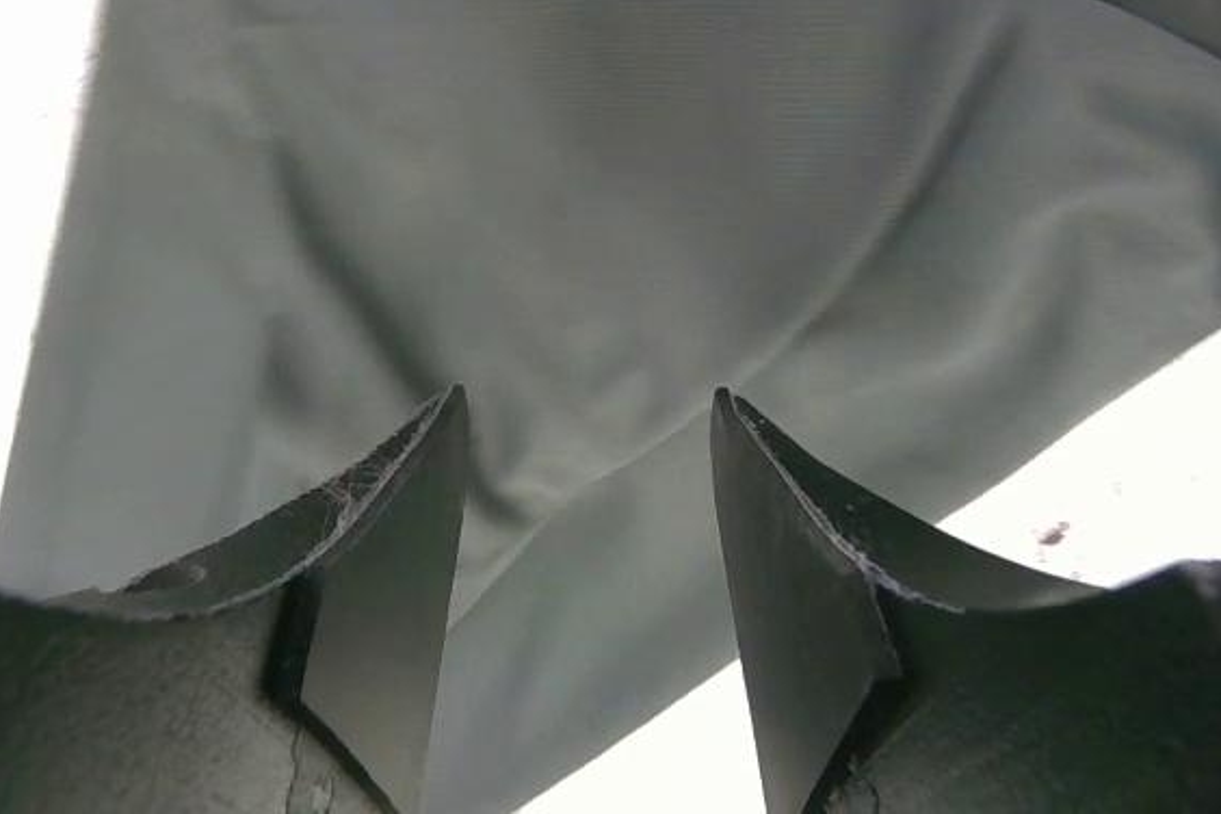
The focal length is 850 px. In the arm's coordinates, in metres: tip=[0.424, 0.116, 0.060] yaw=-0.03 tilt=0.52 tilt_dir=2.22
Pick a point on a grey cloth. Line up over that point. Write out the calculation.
Grey cloth: at (916, 198)
Spot straight below the gripper: (659, 297)
Error right in the image ≈ 0.050 m
Error up in the image ≈ 0.030 m
Image right, in the arm's axes = (cos(yaw), sin(yaw)) = (cos(-0.03), sin(-0.03)) = (1.000, -0.030)
Image up, in the arm's axes = (-sin(yaw), cos(yaw)) = (0.030, 1.000)
Move = error right · image right + error up · image up = 0.050 · (1.000, -0.030) + 0.030 · (0.030, 1.000) = (0.051, 0.028) m
New position = tip + move = (0.424, 0.116) + (0.051, 0.028) = (0.475, 0.144) m
Length of the move = √(0.051² + 0.028²) = 0.058 m
Lined up to begin with (within 0.02 m)? 0.058 ≥ 0.02, so no
